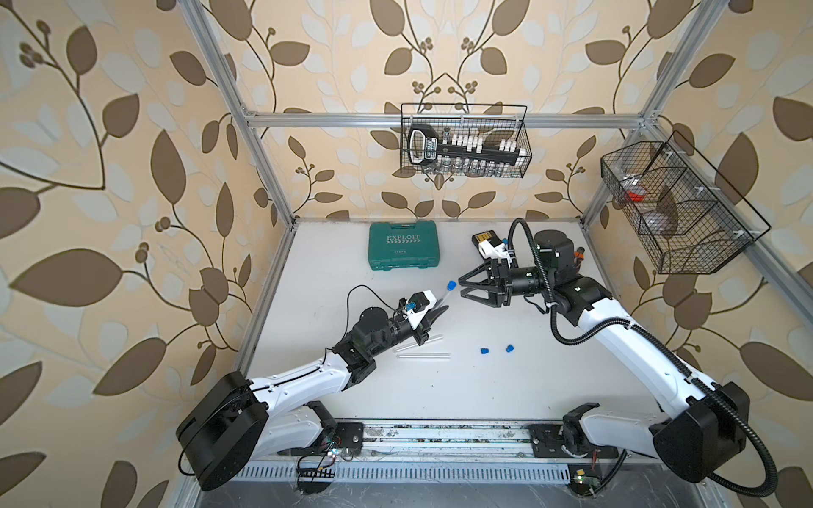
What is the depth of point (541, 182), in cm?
112.3
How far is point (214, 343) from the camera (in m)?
0.833
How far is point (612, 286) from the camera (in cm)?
108.8
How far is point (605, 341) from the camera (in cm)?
51.1
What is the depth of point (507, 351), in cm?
89.5
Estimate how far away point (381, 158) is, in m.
1.029
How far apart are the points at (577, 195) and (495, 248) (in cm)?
69.3
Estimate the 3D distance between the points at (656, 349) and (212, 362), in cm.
98.7
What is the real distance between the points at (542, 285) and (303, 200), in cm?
94.0
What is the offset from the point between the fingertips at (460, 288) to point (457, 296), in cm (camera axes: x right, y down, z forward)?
-0.2, 2.1, 2.6
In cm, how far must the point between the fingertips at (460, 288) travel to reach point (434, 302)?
6.7
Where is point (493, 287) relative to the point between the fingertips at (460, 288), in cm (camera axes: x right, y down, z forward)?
5.5, -0.9, -6.6
